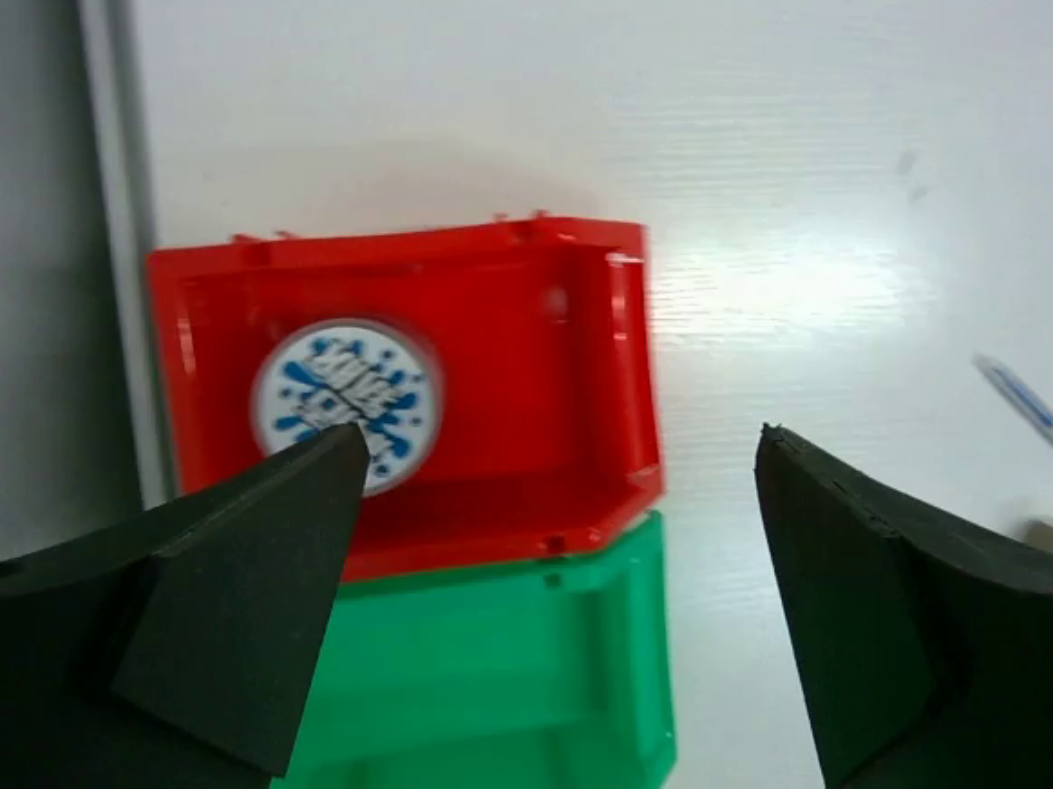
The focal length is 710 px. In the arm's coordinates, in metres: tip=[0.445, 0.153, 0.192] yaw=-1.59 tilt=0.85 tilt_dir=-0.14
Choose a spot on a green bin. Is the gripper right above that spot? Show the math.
Green bin: at (516, 675)
Spot straight below the gripper: (518, 384)
Error right in the picture ≈ -0.002 m
Error up in the picture ≈ -0.140 m
Picture right, in the arm's axes = (cos(yaw), sin(yaw)) = (cos(-1.59), sin(-1.59)) = (-0.019, -1.000)
Picture up, in the arm's axes = (-sin(yaw), cos(yaw)) = (1.000, -0.019)
Move = error right · picture right + error up · picture up = -0.002 · (-0.019, -1.000) + (-0.140) · (1.000, -0.019) = (-0.140, 0.005) m
Goal = tip + move = (0.445, 0.153) + (-0.140, 0.005) = (0.305, 0.158) m
Length of the move = √((-0.140)² + 0.005²) = 0.140 m
Lined up (within 0.02 m)? 0.140 ≥ 0.02, so no
